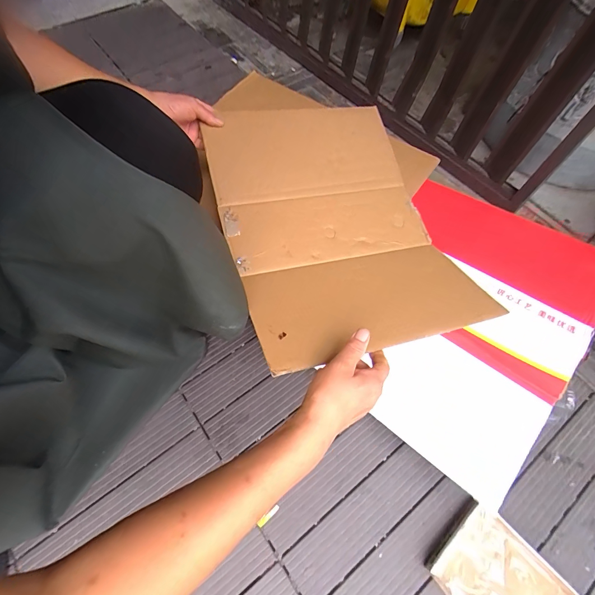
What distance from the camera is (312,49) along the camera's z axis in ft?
3.15

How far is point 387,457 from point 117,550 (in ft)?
1.32

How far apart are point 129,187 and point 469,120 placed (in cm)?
81.0

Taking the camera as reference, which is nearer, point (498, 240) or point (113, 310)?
point (113, 310)

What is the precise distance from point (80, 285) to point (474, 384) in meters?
0.54

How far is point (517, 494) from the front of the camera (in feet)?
1.65

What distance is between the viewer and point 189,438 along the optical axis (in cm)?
51.2

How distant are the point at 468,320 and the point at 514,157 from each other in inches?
17.74

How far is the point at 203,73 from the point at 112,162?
920 millimetres

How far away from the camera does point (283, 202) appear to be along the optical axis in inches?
22.06

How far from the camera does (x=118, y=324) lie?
0.38 meters

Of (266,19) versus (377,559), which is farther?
(266,19)

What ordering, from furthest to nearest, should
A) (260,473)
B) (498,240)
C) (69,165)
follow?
(498,240)
(260,473)
(69,165)

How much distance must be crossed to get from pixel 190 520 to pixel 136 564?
0.128ft

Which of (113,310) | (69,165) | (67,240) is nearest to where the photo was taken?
(69,165)

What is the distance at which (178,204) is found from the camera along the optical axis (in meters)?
0.26

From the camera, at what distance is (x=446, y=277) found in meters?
0.53

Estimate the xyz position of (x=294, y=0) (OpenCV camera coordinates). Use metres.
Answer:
(-0.008, -0.963, 1.046)

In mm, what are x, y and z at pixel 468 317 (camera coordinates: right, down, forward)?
(246, 29, 465)

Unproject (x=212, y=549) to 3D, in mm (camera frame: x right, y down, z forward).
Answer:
(-62, 183, 234)

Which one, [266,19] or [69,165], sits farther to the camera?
[266,19]

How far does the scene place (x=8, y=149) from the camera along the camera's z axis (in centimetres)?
22.0

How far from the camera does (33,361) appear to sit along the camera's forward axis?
0.34 metres
